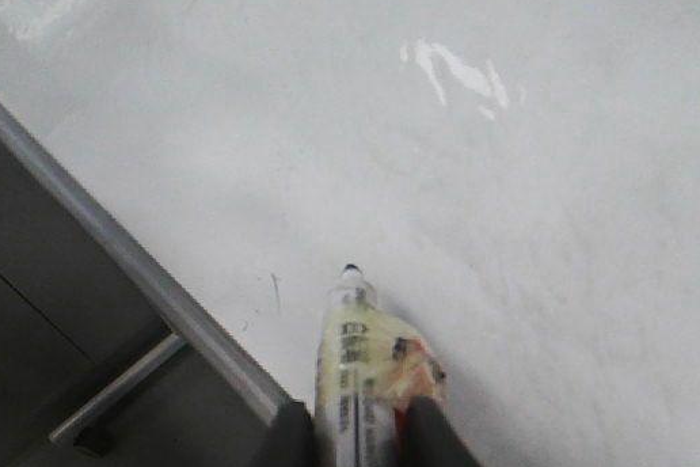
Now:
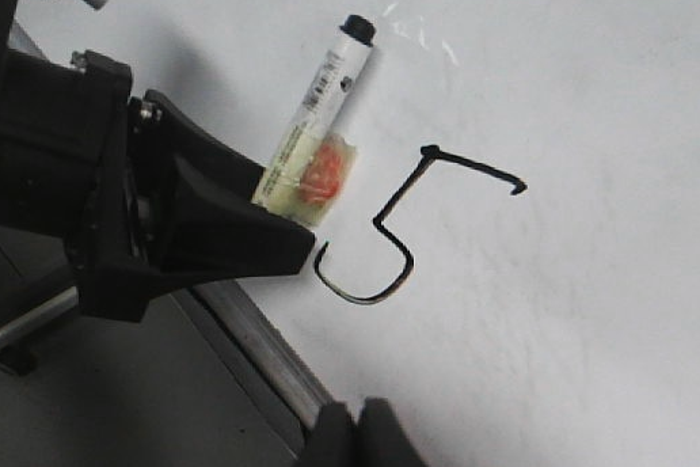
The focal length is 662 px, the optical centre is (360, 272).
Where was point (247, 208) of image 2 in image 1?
moved
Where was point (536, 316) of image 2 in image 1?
[599, 363]
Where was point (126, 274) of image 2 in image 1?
moved
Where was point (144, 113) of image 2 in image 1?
moved
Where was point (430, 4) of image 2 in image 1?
[416, 14]
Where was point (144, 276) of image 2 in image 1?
moved
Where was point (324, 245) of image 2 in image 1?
hidden
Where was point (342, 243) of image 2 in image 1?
hidden
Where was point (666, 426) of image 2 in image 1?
out of view
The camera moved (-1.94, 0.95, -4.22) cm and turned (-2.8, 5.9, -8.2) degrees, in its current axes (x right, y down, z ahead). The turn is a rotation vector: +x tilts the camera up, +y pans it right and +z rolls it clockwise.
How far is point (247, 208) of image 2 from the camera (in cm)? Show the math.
Same point in image 1: it moved, so can't triangulate
Depth ≈ 27.0 cm
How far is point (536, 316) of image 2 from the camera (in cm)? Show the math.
Same point in image 1: (599, 363)
Lens distortion: small
Corrected for the turn = (599, 363) rotated by (2.8, -5.9, 8.2) degrees = (511, 355)
Disparity in y = 355 − 316 = 39 px
Pixels from centre = 355 − 272 = 83 px
Depth = (focal length × move down − pixels from centre × move ahead) / disparity = (662 × 0.95 − 83 × (-4.22)) / 39 = (628.9 − (-350.26)) / 39 = 979.16 / 39 = 25.1 cm
